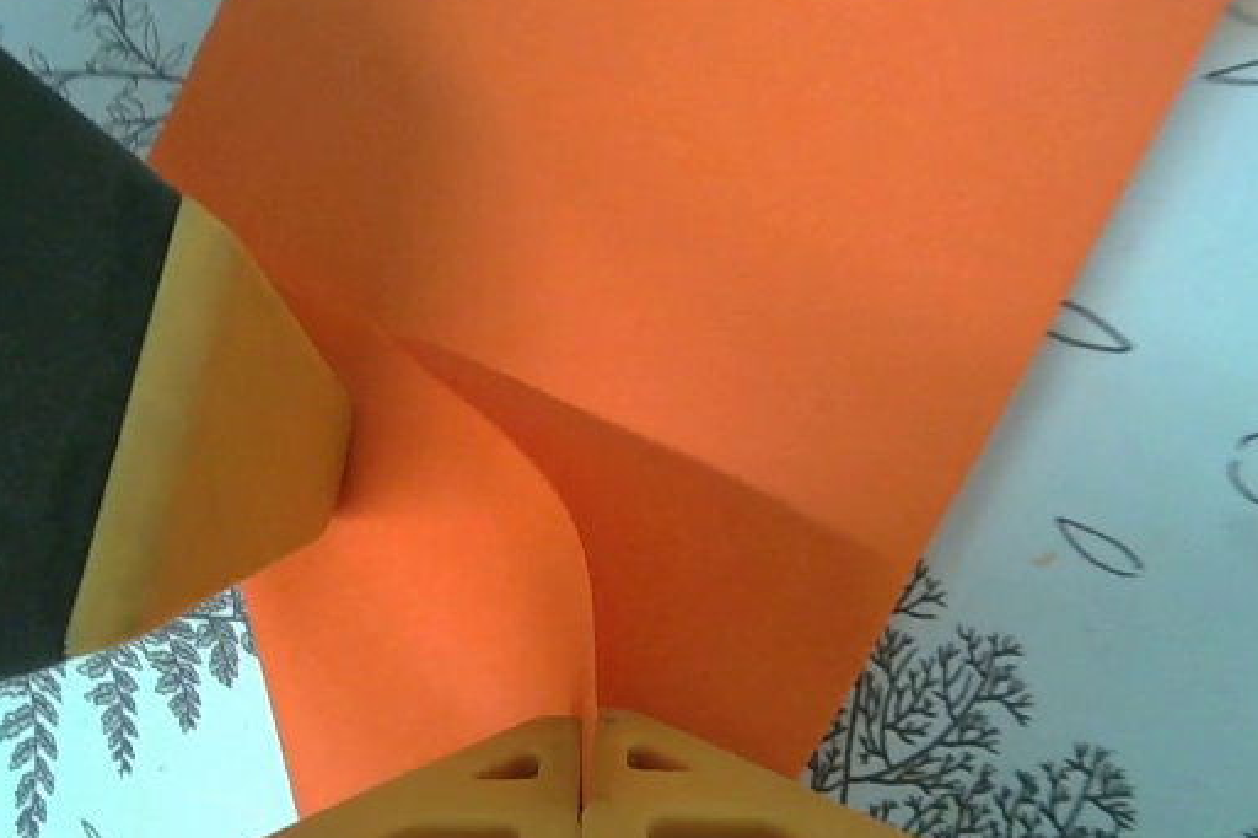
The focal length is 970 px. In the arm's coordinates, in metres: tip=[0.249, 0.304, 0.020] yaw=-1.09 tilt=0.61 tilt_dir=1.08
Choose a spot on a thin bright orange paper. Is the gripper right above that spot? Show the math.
Thin bright orange paper: at (708, 151)
Going straight down, the gripper lands at: (606, 747)
Error right in the picture ≈ 0.013 m
Error up in the picture ≈ 0.059 m
Picture right, in the arm's axes = (cos(yaw), sin(yaw)) = (cos(-1.09), sin(-1.09)) = (0.462, -0.887)
Picture up, in the arm's axes = (-sin(yaw), cos(yaw)) = (0.887, 0.462)
Move = error right · picture right + error up · picture up = 0.013 · (0.462, -0.887) + 0.059 · (0.887, 0.462) = (0.058, 0.016) m
Target = tip + move = (0.249, 0.304) + (0.058, 0.016) = (0.307, 0.320) m
Distance to move = √(0.058² + 0.016²) = 0.060 m
Lined up (within 0.02 m)? 0.060 ≥ 0.02, so no
